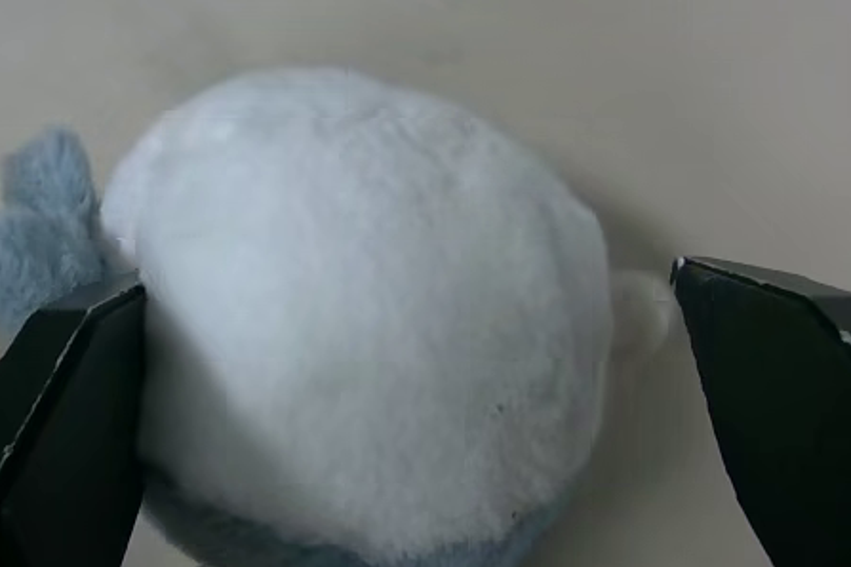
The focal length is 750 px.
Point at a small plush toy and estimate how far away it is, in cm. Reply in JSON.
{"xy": [349, 345], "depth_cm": 7.9}
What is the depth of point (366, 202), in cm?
8.4
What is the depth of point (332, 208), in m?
0.083
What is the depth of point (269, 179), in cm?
8.6
